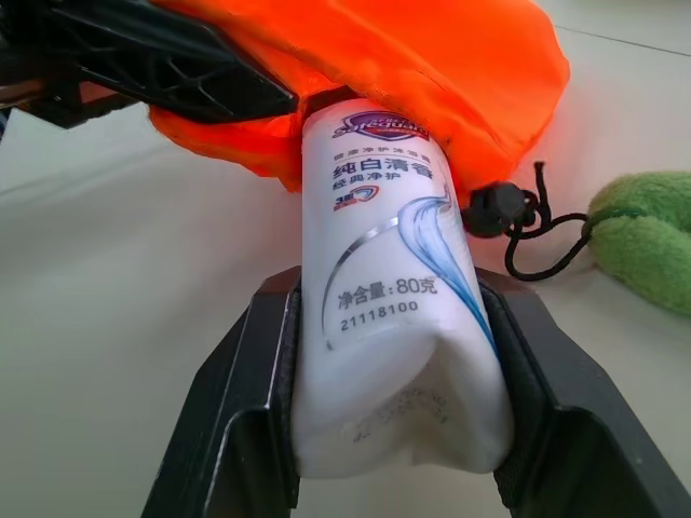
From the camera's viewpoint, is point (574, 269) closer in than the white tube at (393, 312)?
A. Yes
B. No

B

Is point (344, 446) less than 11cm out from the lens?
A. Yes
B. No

A

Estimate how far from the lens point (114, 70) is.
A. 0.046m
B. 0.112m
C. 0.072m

B

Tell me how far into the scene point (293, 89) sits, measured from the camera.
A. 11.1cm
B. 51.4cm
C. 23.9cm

A

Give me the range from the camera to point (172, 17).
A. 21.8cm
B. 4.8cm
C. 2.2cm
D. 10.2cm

D

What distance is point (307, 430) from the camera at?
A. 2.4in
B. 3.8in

A

